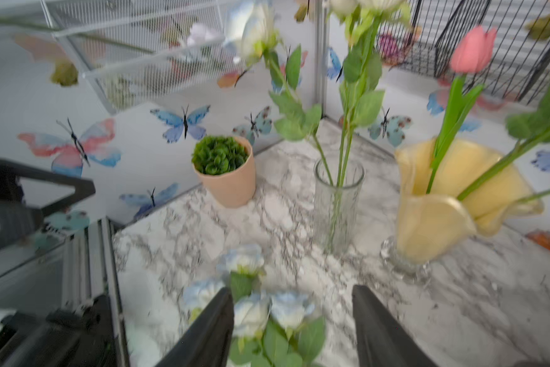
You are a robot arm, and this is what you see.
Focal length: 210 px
1. For the tan pot seen at <231, 187> to reach the location of the yellow vase seen at <436, 219>, what distances along the camera's left/right, up/down and forward/back are needed? [metres]
right 0.297, down 0.029, back 0.212
2. Measured against the pink tulip seen at <471, 56>, does the tan pot seen at <231, 187> sit left or right in the frame?
left
3. in this photo, which way does the pale blue-white bloom seen at <291, 307> have to slide to end up at the yellow vase seen at <436, 219>: right or left?
right
4. Seen from the camera, does the tan pot seen at <231, 187> appear farther or closer than the pink tulip seen at <471, 56>?
farther
5. On the screen, to get to the pink tulip seen at <471, 56>, which vertical direction does the pale blue-white bloom seen at <291, 307> need to take?
up
